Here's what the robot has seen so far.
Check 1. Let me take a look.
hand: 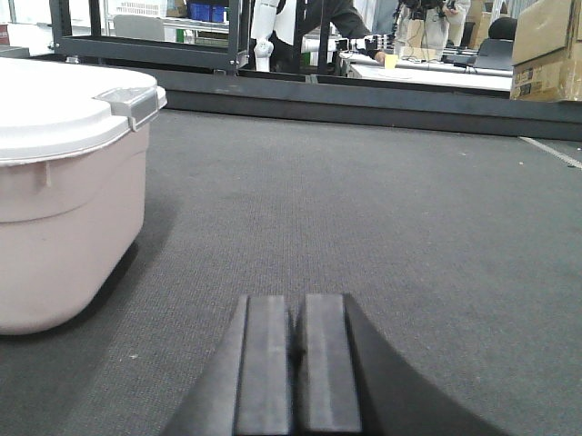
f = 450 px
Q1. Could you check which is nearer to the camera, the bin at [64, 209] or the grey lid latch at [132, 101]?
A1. bin

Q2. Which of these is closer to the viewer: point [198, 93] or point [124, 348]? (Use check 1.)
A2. point [124, 348]

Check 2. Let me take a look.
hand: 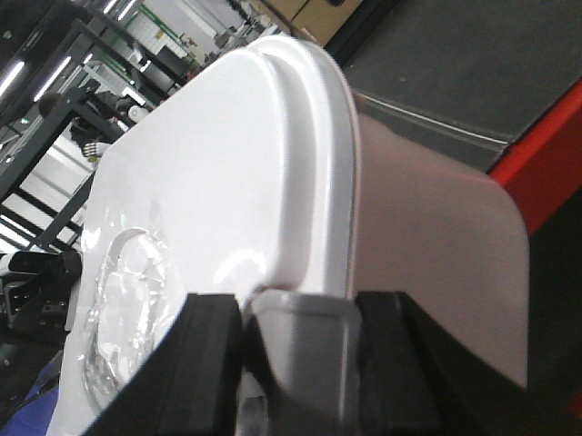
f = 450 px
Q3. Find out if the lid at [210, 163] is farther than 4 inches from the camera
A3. yes

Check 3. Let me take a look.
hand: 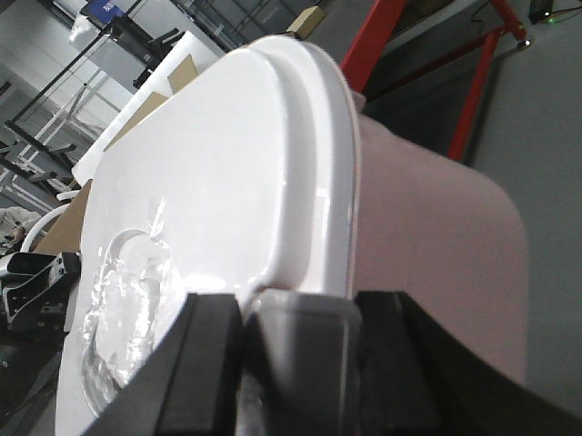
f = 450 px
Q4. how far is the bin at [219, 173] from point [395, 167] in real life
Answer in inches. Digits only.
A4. 2.6

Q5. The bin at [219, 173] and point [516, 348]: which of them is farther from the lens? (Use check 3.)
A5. point [516, 348]

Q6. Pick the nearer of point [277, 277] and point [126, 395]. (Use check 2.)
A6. point [126, 395]

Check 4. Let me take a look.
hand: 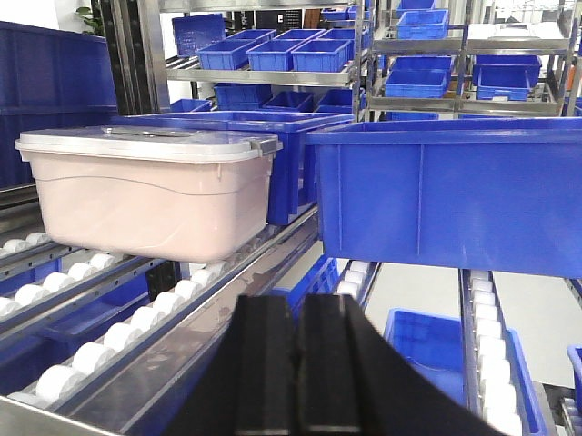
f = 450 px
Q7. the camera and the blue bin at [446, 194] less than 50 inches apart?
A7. yes

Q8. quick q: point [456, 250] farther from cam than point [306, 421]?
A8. yes

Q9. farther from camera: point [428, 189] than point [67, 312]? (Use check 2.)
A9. no

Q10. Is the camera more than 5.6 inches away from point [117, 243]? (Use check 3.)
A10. yes

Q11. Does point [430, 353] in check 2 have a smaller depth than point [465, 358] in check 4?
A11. yes

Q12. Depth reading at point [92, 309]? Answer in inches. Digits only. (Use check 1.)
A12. 13.4

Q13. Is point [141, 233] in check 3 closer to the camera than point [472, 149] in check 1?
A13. yes

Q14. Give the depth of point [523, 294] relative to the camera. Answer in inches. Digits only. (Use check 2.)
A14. 7.3

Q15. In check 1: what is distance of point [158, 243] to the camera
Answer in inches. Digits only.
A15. 17.5

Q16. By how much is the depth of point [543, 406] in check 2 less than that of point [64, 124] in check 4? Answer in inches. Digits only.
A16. 32.1

